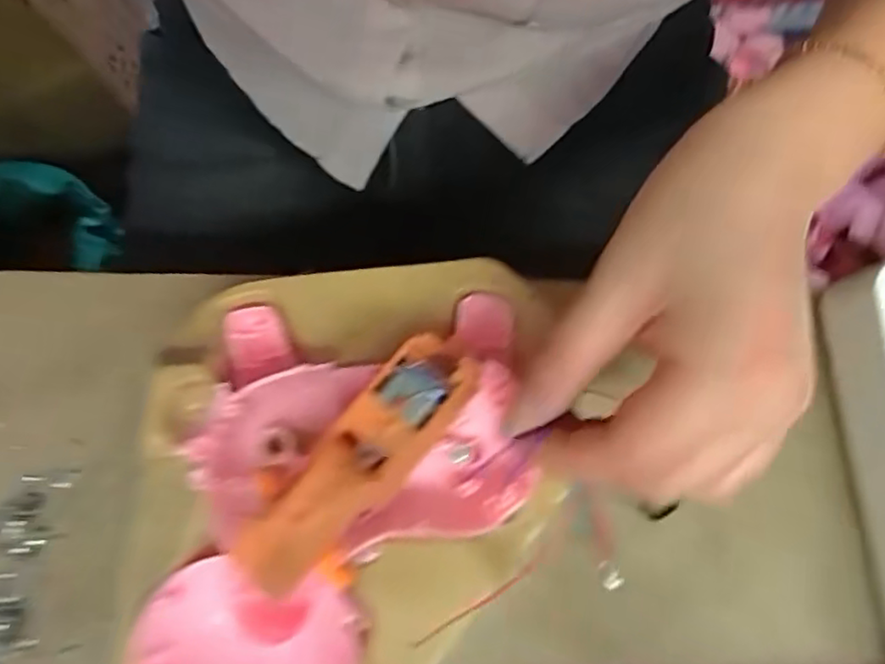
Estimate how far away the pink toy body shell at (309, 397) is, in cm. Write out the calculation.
Endpoints: (183, 456), (530, 459)
Actual span ≈ 13.1 cm
Apparent span = sqrt((530 - 183)^2 + (459 - 456)^2) = 347 px
Focal length ≈ 640 px
Distance = focal length * actual span / apparent span = 640 * 13.1 / 347 = 24.2 cm
